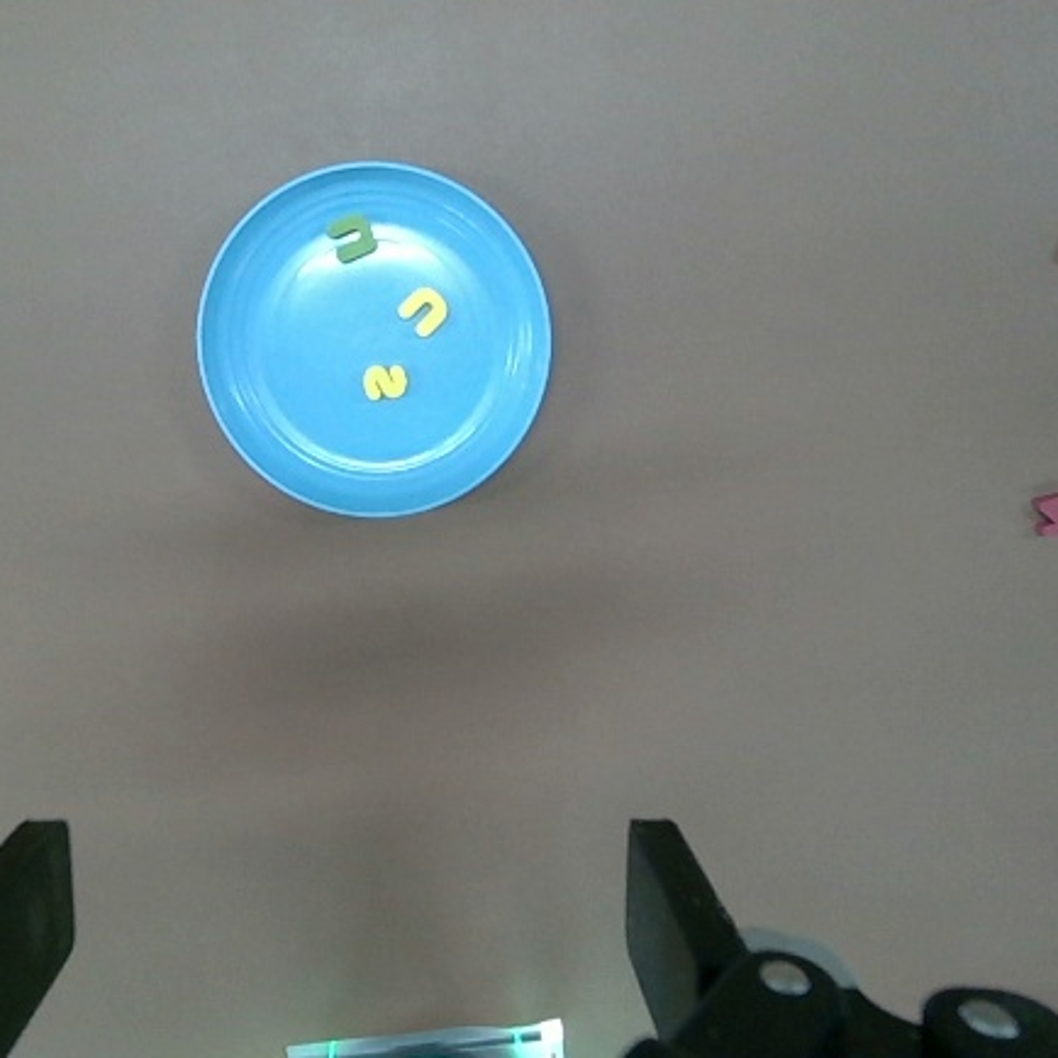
Query: Do you know how wide the blue plate is?
Result: 7.7 in
Query: Range to the blue plate?
Result: 21.7 in
